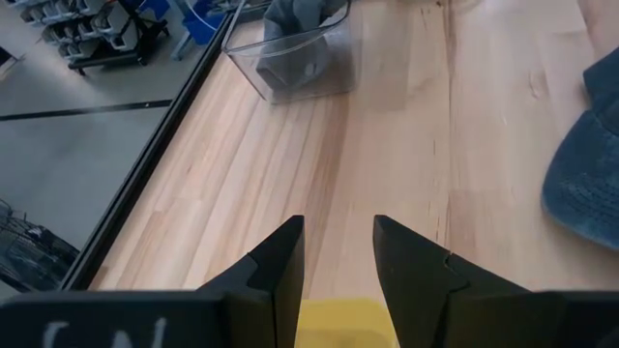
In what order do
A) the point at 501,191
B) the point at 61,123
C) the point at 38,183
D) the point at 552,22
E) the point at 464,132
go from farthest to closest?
the point at 61,123, the point at 38,183, the point at 552,22, the point at 464,132, the point at 501,191

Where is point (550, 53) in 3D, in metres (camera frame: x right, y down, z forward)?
(0.262, -0.135, 0.339)

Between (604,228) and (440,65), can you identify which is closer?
(604,228)

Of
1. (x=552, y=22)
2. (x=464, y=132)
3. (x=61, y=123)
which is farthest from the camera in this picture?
(x=61, y=123)

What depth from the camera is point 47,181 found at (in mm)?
2310

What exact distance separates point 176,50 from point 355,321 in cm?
304.4

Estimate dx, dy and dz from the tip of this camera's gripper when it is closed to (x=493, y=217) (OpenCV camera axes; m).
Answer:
(0.144, 0.015, 0.154)

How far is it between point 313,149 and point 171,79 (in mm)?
2583

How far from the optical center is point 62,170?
231.9 cm

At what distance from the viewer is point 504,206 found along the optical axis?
26.5cm

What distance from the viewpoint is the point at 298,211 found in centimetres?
33.0

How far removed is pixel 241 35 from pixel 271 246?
60.0 centimetres

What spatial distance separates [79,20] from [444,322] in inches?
140.96

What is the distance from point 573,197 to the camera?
0.23 m

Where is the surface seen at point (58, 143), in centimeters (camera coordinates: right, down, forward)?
(-211.2, -27.8, 257.7)

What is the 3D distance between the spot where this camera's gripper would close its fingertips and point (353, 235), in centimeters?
19.1

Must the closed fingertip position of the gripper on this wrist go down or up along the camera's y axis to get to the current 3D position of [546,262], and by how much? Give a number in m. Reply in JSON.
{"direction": "down", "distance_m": 0.045}

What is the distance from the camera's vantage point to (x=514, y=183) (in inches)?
10.75

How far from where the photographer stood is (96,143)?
238.8 centimetres

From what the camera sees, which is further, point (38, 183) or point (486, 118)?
point (38, 183)

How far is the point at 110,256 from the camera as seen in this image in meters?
0.38

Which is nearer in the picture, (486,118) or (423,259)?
(423,259)

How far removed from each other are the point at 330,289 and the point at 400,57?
0.31 meters

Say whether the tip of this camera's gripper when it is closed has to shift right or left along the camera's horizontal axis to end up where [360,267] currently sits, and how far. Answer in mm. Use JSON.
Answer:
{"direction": "right", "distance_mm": 33}

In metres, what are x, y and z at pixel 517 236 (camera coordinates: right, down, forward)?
(0.165, 0.048, 0.249)

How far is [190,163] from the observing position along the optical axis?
1.410 ft

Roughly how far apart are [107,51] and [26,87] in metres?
1.40
